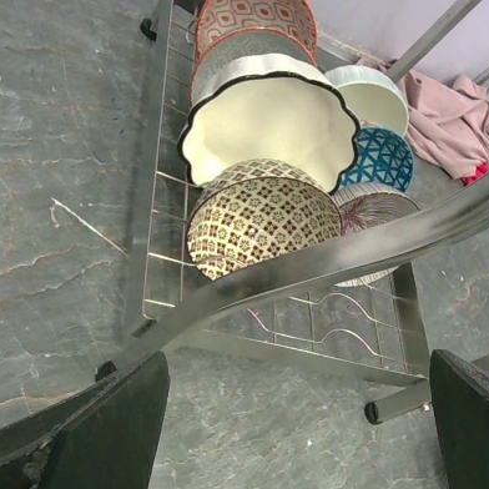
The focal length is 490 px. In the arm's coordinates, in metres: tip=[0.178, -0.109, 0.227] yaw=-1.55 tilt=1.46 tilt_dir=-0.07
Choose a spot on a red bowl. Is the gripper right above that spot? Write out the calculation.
Red bowl: pixel (223, 18)
Spot straight below the gripper: (75, 480)
Offset right in the picture: about 0.008 m
Offset up in the picture: about 0.366 m
Picture right, in the arm's axes = (cos(yaw), sin(yaw)) = (cos(-1.55), sin(-1.55)) = (0.021, -1.000)
Picture up, in the arm's axes = (-sin(yaw), cos(yaw)) = (1.000, 0.021)
Move = offset right * picture right + offset up * picture up = 0.008 * (0.021, -1.000) + 0.366 * (1.000, 0.021) = (0.366, 0.000) m
New position = tip + move = (0.178, -0.109) + (0.366, 0.000) = (0.544, -0.109) m
Distance to move = sqrt(0.366^2 + 0.000^2) = 0.366 m
Lined up (within 0.02 m)? 0.366 >= 0.02, so no
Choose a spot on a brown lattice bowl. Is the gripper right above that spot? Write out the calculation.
Brown lattice bowl: pixel (262, 211)
Spot straight below the gripper: (75, 480)
Offset right in the picture: about 0.063 m
Offset up in the picture: about 0.179 m
Picture right, in the arm's axes = (cos(yaw), sin(yaw)) = (cos(-1.55), sin(-1.55)) = (0.021, -1.000)
Picture up, in the arm's axes = (-sin(yaw), cos(yaw)) = (1.000, 0.021)
Move = offset right * picture right + offset up * picture up = 0.063 * (0.021, -1.000) + 0.179 * (1.000, 0.021) = (0.180, -0.059) m
New position = tip + move = (0.178, -0.109) + (0.180, -0.059) = (0.358, -0.168) m
Distance to move = sqrt(0.180^2 + (-0.059)^2) = 0.189 m
Lined up (within 0.02 m)? 0.189 >= 0.02, so no
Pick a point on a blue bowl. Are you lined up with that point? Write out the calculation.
Blue bowl: pixel (384, 150)
Spot straight below the gripper: (75, 480)
Offset right in the picture: about 0.175 m
Offset up in the picture: about 0.295 m
Picture right, in the arm's axes = (cos(yaw), sin(yaw)) = (cos(-1.55), sin(-1.55)) = (0.021, -1.000)
Picture up, in the arm's axes = (-sin(yaw), cos(yaw)) = (1.000, 0.021)
Move = offset right * picture right + offset up * picture up = 0.175 * (0.021, -1.000) + 0.295 * (1.000, 0.021) = (0.299, -0.169) m
New position = tip + move = (0.178, -0.109) + (0.299, -0.169) = (0.477, -0.278) m
Distance to move = sqrt(0.299^2 + (-0.169)^2) = 0.343 m
Lined up (within 0.02 m)? 0.343 >= 0.02, so no
